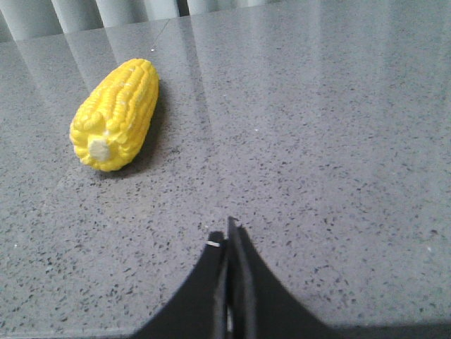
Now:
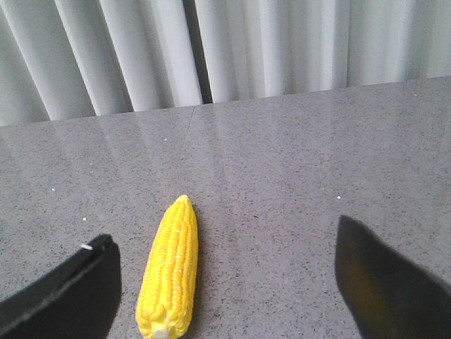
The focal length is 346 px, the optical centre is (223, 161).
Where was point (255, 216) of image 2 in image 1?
[228, 81]
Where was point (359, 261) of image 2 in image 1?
on the gripper
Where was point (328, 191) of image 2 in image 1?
[312, 58]
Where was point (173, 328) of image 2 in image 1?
[116, 145]
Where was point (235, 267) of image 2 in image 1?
[200, 117]
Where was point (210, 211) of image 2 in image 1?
[177, 82]
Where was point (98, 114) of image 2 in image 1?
[65, 32]
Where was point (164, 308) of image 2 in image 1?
[102, 116]
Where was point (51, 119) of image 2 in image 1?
[15, 39]
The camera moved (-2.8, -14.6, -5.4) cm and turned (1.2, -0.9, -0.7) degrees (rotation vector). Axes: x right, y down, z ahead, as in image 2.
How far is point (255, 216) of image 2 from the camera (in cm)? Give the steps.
In image 1: (228, 81)
Lens distortion: small
Corrected for the turn = (228, 81) rotated by (-1.2, 0.9, 0.7) degrees = (234, 89)
Disparity in y = 89 - 216 = -127 px
Pixels from centre = 89 - 161 = -72 px
Depth = (focal length * move down - pixels from centre * move ahead) / disparity = (346 * (-14.6) - (-72) * (-5.4)) / (-127) = (-5051.6 - 388.8) / (-127) = -5440.4 / (-127) = 42.8 cm
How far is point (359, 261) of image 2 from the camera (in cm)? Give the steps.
In image 1: it moves with the camera, so can't triangulate
Depth by eye ~ 9.9 cm
